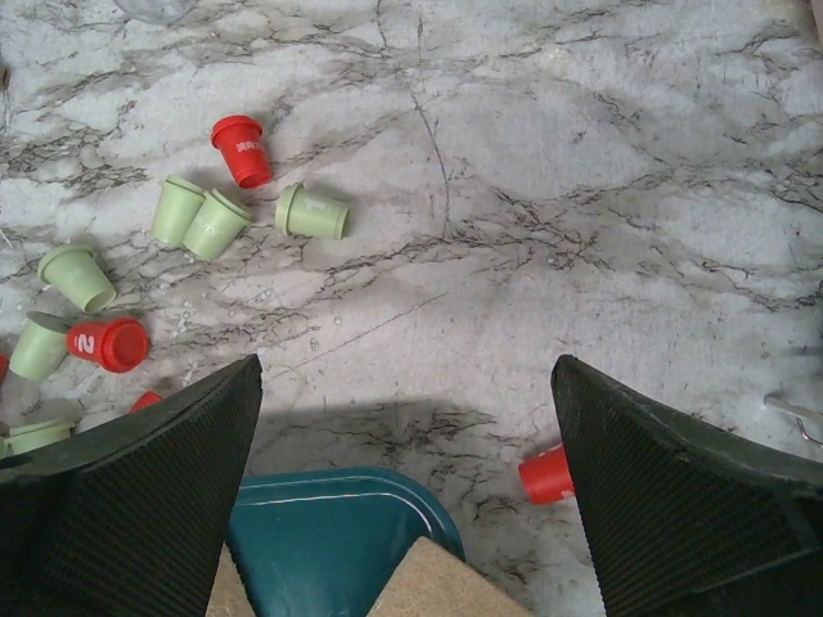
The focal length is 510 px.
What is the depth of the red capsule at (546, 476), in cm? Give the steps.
Actual span ~ 2.6 cm
Opposite edges: (539, 454), (555, 501)
Apparent span = sqrt((555 - 539)**2 + (501 - 454)**2) = 50 px
Depth = focal length * actual span / apparent span = 510 * 2.6 / 50 = 26.5 cm
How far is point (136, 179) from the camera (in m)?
0.378
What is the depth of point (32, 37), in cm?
42.1
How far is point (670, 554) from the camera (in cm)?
8.2
